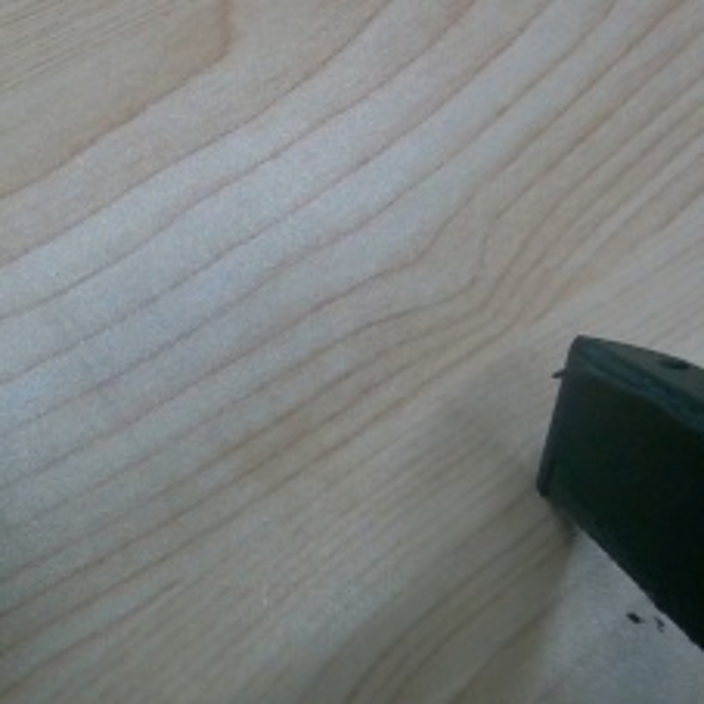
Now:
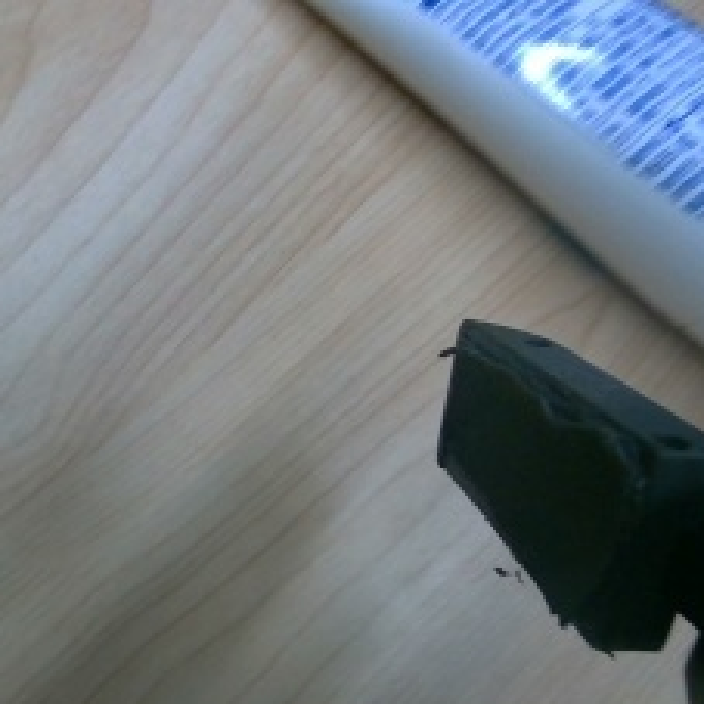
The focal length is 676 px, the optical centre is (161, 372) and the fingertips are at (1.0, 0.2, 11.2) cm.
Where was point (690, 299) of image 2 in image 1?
out of view
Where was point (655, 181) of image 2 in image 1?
out of view
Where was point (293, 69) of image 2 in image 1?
out of view
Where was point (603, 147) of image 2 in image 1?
out of view
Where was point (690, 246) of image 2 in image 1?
out of view
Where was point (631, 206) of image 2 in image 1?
out of view
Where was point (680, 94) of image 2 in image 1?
out of view
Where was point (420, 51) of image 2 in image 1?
out of view
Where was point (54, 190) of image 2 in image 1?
[465, 57]
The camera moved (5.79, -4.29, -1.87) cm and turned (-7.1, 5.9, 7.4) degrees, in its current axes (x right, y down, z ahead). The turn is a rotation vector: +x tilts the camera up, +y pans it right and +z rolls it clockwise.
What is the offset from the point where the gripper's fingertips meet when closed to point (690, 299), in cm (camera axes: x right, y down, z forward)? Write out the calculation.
Match in image 1: out of view, so can't triangulate
Depth: about 12.4 cm
Right of the camera = (x - centre x) * depth / focal length = (690 - 161) * 12.4 / 676 = 9.7 cm
Down from the camera = (y - centre y) * depth / focal length = (299 - 372) * 12.4 / 676 = -1.3 cm
Offset = (right, down, depth) - fingertips = (9.7, -1.3, 12.4) - (1.0, 0.2, 11.2) = (8.7, -1.5, 1.2) cm
If I closed now, would that point be between the fingertips? no
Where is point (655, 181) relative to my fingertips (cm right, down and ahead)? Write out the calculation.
Match in image 1: out of view, so can't triangulate
Depth: about 12.0 cm
Right of the camera = (x - centre x) * depth / focal length = (655 - 161) * 12.0 / 676 = 8.8 cm
Down from the camera = (y - centre y) * depth / focal length = (181 - 372) * 12.0 / 676 = -3.4 cm
Offset = (right, down, depth) - fingertips = (8.8, -3.4, 12.0) - (1.0, 0.2, 11.2) = (7.8, -3.6, 0.8) cm
If I closed now, would that point be between the fingertips? no
